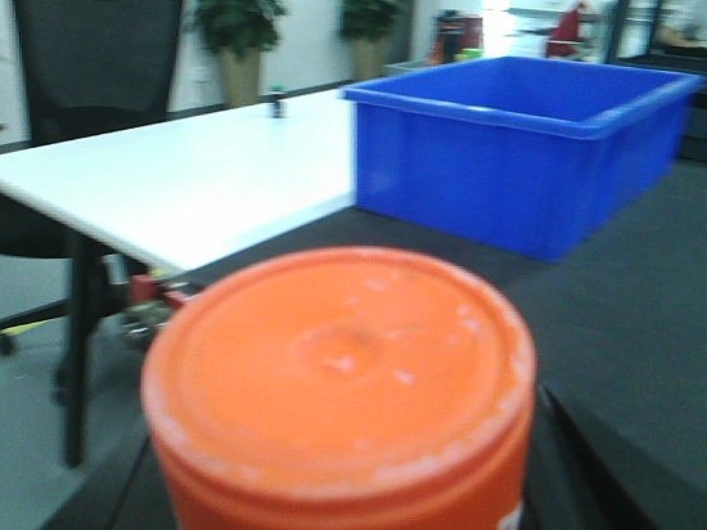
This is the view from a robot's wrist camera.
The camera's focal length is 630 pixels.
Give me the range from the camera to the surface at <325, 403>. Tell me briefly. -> Roughly 7.3 cm.
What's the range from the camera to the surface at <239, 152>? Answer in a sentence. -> I'd say 127.3 cm.
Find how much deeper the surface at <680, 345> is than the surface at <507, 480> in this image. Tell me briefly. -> Looks like 53.6 cm.
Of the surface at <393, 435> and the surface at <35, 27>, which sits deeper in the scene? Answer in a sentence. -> My answer is the surface at <35, 27>.
